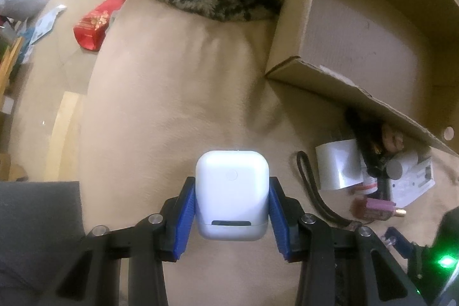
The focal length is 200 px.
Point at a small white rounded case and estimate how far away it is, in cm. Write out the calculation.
Position in the image: (231, 180)
Endpoints: (196, 195), (268, 195)
Size in pixels = 268 - 196 = 72 px
Actual size ≈ 3.6 cm
Distance = focal length · actual size / size in pixels = 200 · 3.6 / 72 = 10.0 cm
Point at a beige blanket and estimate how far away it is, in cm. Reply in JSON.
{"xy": [180, 87], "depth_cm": 17.3}
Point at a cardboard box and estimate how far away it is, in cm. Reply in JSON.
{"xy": [372, 32], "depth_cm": 17.2}
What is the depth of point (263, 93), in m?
0.175
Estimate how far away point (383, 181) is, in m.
0.163
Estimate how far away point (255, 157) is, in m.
0.100
